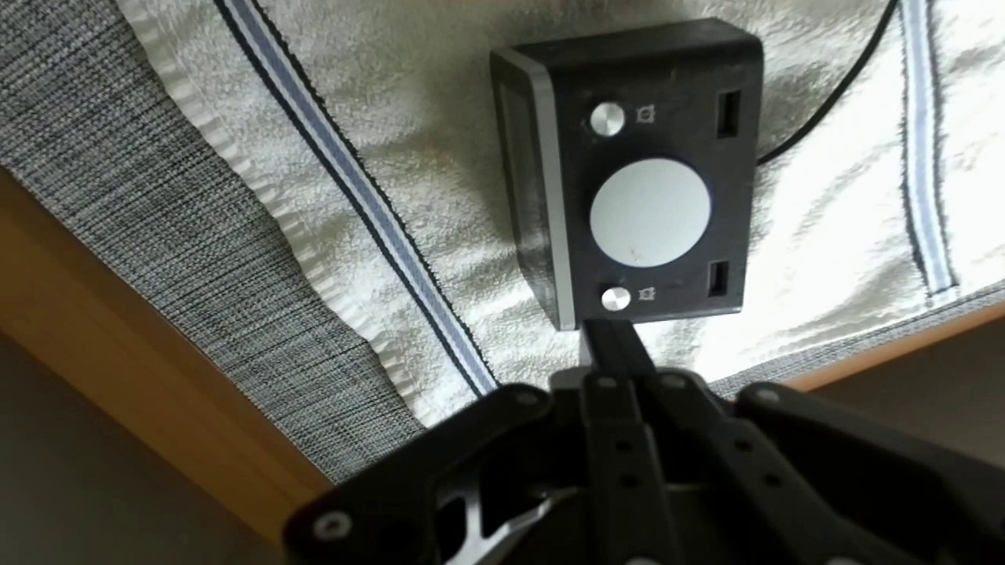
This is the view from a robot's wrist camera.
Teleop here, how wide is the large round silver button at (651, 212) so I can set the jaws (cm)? 3.9 cm
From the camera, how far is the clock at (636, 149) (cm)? 17.8 cm
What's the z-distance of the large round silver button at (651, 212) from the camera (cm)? 18.6 cm
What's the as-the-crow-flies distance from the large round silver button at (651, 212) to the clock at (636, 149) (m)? 0.021 m
